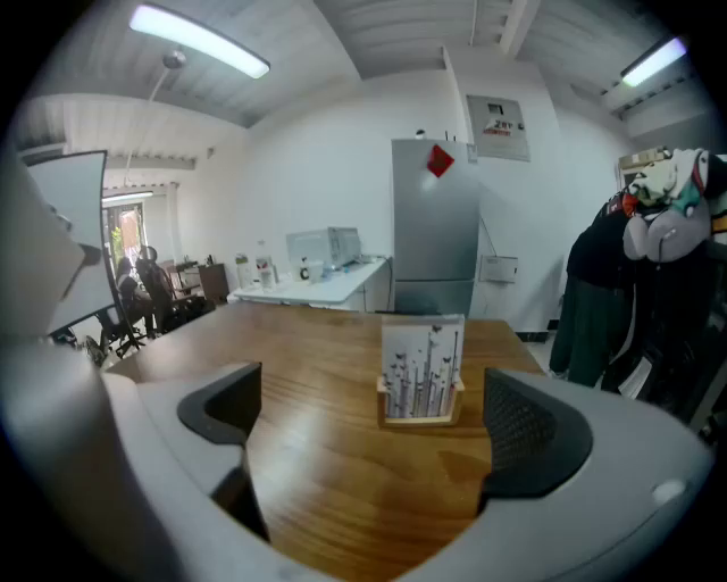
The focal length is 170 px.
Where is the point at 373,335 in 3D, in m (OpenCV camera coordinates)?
(0.018, 0.116, 0.417)

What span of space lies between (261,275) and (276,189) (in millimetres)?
1751

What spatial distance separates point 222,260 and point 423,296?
3345mm

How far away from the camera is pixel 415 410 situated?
0.664 ft

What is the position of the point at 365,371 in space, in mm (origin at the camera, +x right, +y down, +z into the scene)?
(-1, 155, 306)

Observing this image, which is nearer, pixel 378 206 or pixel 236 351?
pixel 236 351

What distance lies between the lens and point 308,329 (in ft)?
1.499

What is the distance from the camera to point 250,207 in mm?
1996

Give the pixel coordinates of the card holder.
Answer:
(423, 376)

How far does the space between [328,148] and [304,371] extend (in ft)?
6.562

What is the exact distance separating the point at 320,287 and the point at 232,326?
1.202 ft

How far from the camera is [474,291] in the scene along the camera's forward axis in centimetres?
133.0

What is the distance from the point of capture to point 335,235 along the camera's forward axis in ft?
3.011

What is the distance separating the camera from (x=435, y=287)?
1.026 metres

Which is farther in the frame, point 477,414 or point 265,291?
point 265,291

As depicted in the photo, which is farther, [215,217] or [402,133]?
[215,217]

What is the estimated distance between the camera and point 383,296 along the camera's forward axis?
61.79 inches

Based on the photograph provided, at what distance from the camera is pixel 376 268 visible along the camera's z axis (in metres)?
0.972
